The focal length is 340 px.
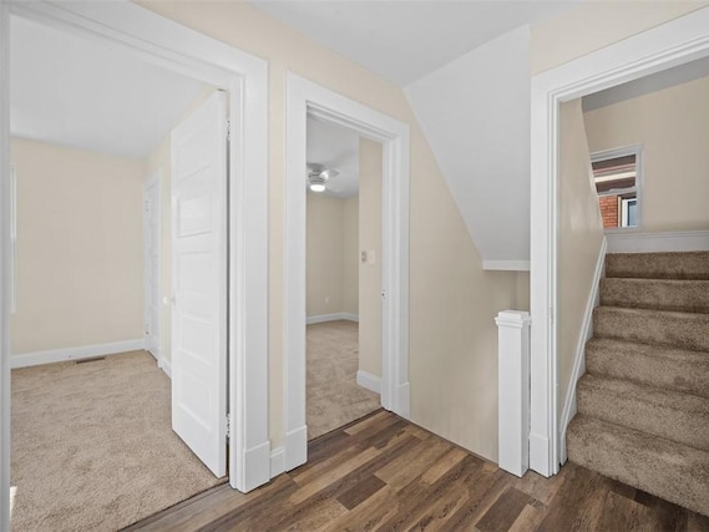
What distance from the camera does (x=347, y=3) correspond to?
177 cm

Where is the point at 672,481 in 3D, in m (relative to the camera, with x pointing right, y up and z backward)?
(1.56, -1.05, -1.57)

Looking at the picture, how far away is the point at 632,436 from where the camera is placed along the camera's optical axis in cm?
178

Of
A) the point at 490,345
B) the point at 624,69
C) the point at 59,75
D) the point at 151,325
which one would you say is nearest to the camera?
the point at 624,69

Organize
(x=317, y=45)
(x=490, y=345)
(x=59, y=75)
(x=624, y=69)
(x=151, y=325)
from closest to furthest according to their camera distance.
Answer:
(x=624, y=69)
(x=317, y=45)
(x=59, y=75)
(x=490, y=345)
(x=151, y=325)

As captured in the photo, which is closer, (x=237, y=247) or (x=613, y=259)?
(x=237, y=247)

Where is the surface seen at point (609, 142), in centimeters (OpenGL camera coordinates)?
(308, 148, -391)

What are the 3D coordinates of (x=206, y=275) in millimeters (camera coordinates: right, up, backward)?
(-852, -58, -1997)

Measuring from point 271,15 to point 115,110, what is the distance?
2132 millimetres

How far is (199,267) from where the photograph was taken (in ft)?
6.80

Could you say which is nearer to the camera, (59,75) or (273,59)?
(273,59)

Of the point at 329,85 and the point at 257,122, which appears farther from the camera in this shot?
the point at 329,85

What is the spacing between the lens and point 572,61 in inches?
68.4

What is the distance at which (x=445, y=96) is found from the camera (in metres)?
2.45

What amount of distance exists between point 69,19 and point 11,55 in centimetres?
152

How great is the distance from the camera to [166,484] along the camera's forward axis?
187 cm

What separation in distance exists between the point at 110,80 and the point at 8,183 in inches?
76.1

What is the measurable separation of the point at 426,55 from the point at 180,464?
2971 mm

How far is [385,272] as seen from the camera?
266cm

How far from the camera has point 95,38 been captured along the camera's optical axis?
1430mm

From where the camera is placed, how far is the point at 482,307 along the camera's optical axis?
325 cm

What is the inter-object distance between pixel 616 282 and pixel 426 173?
1.71 meters

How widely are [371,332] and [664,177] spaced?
12.1 ft
